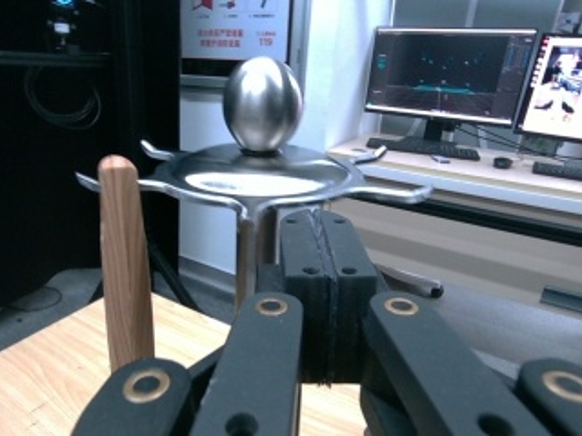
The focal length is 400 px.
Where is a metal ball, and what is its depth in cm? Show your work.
Location: (262, 100)
Endpoints: (262, 57), (262, 151)
Size in the image = 151 - 57 = 94 px
Real size ≈ 3.5 cm
Distance from the camera = focal length * real size / size in the image = 400 * 3.5 / 94 = 14.9 cm
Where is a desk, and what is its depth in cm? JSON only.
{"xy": [531, 195], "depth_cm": 117.6}
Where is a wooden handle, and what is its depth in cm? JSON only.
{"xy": [120, 264], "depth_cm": 15.9}
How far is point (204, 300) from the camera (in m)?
1.925
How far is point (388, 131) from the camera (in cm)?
194.7
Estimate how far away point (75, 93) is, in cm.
148.1
